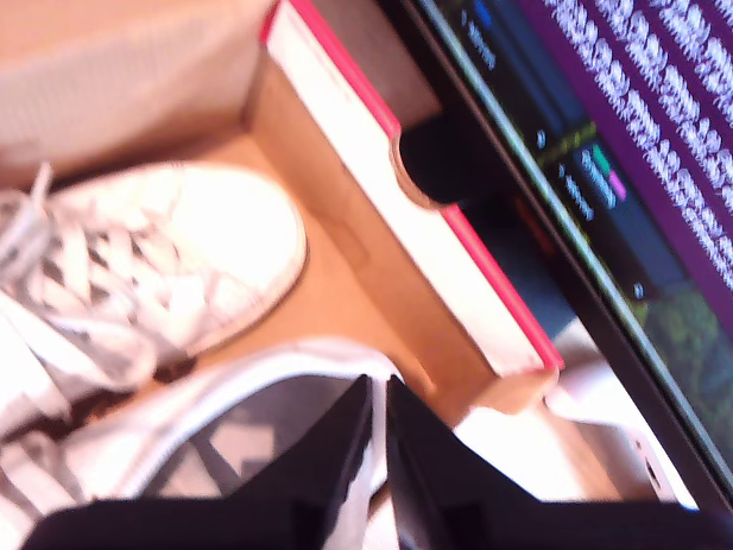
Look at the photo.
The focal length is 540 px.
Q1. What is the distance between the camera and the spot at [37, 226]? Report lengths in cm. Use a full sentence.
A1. The spot at [37, 226] has a depth from the camera of 19.6 cm.

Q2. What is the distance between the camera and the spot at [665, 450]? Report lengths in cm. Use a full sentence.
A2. The spot at [665, 450] has a depth from the camera of 26.7 cm.

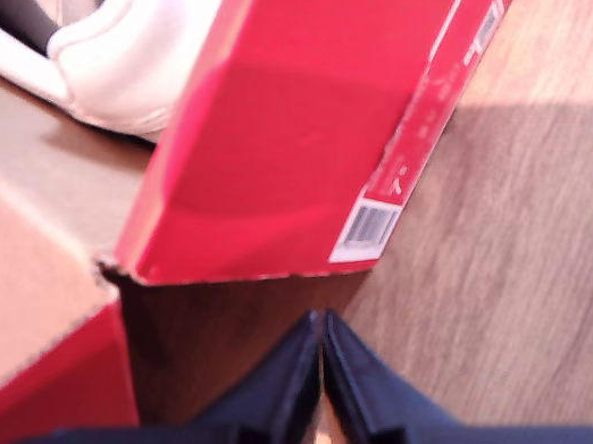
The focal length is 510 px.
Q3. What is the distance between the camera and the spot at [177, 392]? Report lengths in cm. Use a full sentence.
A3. The spot at [177, 392] has a depth from the camera of 21.7 cm.

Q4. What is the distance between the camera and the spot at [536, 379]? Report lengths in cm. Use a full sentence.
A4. The spot at [536, 379] has a depth from the camera of 15.2 cm.

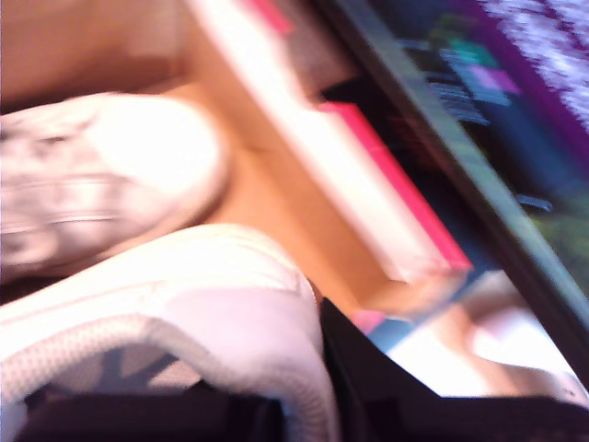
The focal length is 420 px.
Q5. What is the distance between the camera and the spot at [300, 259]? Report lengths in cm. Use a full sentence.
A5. The spot at [300, 259] has a depth from the camera of 26.5 cm.

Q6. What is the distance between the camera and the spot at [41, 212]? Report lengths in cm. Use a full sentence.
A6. The spot at [41, 212] has a depth from the camera of 18.4 cm.

